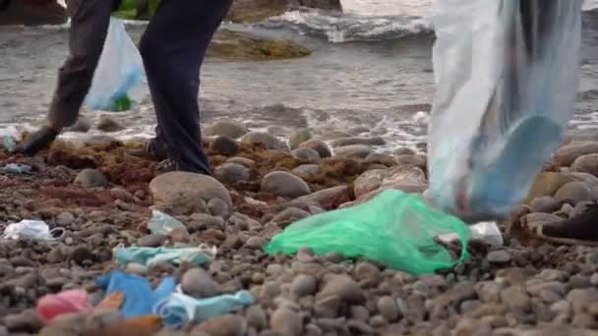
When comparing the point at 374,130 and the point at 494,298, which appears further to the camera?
the point at 374,130

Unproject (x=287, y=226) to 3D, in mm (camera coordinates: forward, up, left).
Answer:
(3980, -231, 45)

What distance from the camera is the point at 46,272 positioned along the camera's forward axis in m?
3.17

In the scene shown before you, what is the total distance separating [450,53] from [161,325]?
1.46 m

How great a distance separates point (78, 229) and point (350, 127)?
5143 millimetres

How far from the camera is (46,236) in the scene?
3834mm

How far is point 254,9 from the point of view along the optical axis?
18.9 meters

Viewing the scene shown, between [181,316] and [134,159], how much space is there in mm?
3498

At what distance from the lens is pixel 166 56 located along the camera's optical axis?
4875mm

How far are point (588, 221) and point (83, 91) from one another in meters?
2.65

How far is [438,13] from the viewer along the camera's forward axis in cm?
351

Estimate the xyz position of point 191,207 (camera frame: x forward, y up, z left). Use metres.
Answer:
(4.52, -0.18, 0.48)

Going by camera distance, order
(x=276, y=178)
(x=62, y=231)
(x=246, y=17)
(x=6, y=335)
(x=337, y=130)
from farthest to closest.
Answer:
1. (x=246, y=17)
2. (x=337, y=130)
3. (x=276, y=178)
4. (x=62, y=231)
5. (x=6, y=335)

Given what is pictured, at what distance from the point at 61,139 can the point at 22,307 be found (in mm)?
4756

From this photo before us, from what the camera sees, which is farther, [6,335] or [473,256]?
[473,256]

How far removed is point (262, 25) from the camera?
688 inches

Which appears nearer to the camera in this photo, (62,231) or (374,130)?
(62,231)

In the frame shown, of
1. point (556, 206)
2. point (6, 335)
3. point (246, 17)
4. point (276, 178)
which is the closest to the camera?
point (6, 335)

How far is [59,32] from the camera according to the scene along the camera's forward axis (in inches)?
610

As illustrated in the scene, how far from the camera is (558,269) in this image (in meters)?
3.28

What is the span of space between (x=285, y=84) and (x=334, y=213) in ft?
25.3

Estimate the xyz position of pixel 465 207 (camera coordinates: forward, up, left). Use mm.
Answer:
(3250, -128, -537)

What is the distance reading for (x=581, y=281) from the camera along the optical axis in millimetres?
3025
